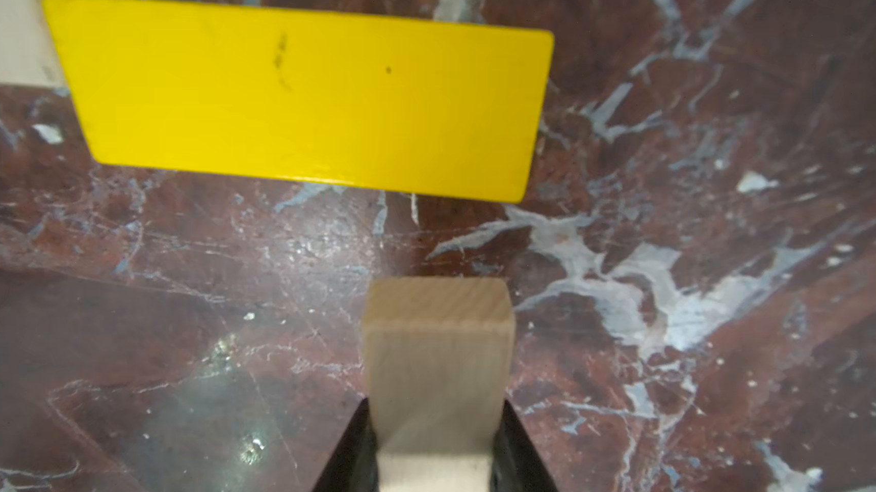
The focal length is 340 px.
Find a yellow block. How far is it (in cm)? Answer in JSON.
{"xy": [356, 100], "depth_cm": 6.3}
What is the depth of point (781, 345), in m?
0.100
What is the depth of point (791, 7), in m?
0.067
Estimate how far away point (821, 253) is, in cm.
8.8
